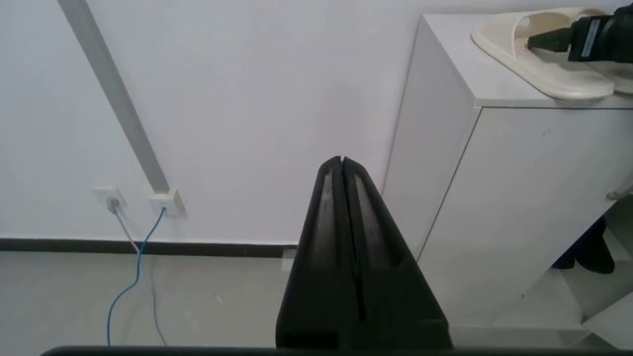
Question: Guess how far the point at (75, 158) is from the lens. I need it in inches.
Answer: 27.8in.

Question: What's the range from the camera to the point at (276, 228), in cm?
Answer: 87.9cm.

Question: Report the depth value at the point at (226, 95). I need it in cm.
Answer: 60.1cm.

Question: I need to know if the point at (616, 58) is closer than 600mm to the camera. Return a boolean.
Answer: True

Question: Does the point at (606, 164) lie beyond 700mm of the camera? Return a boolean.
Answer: False

